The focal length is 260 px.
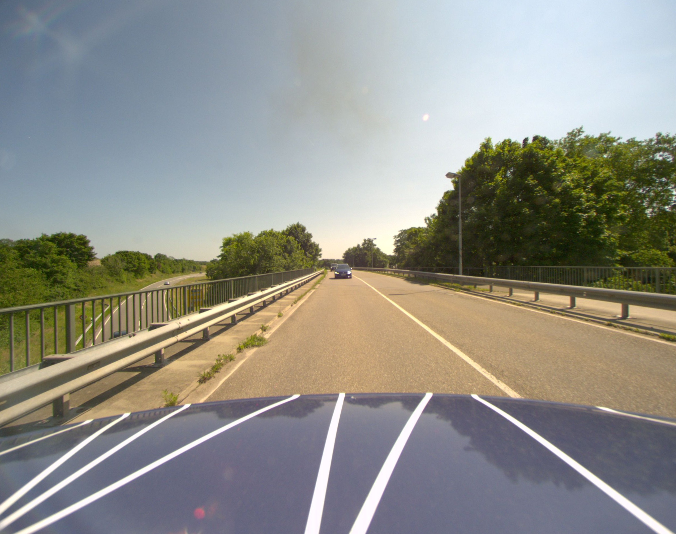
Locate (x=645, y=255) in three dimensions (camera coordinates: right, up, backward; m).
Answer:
(35.40, 1.36, -29.04)

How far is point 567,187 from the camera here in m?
16.0

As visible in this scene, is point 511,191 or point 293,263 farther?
point 293,263

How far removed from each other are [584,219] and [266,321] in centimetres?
1965

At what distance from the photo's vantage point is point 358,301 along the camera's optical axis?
10.9 meters

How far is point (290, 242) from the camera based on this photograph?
33431 mm

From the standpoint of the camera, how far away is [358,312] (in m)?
8.64

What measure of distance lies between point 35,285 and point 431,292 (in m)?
39.5

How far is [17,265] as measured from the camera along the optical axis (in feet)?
76.2

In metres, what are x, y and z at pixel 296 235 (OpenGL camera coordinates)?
(-6.85, 5.21, -42.91)

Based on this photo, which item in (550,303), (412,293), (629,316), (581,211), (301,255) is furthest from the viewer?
(301,255)

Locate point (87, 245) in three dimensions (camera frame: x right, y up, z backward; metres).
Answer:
(-50.40, 4.39, -52.76)

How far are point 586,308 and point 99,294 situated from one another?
8177 centimetres

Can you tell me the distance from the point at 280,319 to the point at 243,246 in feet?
81.7

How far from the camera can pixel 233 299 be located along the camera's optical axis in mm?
8743

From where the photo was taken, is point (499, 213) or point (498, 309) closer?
point (498, 309)

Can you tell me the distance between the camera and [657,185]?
23645 millimetres

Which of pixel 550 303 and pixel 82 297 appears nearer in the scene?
pixel 550 303

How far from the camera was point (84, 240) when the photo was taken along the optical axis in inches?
2050

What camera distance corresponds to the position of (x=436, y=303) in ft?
32.4

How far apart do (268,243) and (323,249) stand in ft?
135

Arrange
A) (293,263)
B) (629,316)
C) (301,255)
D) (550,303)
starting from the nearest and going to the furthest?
(629,316), (550,303), (293,263), (301,255)

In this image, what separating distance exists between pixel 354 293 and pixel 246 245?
1835 centimetres
